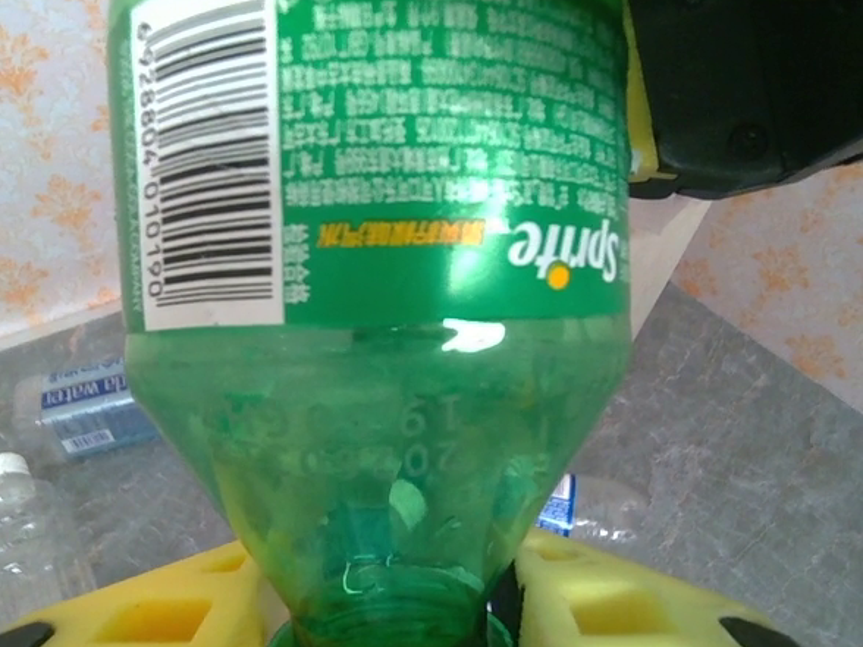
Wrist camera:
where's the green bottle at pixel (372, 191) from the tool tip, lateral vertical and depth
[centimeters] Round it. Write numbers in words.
zero centimetres to the left, then six centimetres up, then one centimetre back
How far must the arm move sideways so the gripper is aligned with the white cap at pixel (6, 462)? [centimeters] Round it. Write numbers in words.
twenty-six centimetres to the left
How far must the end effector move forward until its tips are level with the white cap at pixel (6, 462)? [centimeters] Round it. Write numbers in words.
twenty-four centimetres
